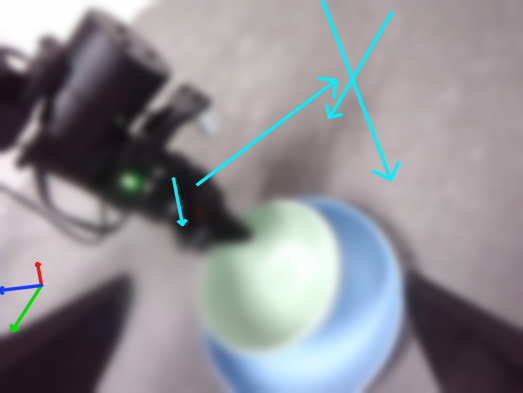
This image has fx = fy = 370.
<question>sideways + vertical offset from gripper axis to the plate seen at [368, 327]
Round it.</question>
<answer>It needs 8 centimeters to the right and 15 centimeters down.</answer>
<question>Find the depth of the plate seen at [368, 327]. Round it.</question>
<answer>It's roughly 32 centimeters from the lens.</answer>
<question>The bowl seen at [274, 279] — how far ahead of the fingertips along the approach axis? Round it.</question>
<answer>Roughly 20 centimeters.</answer>
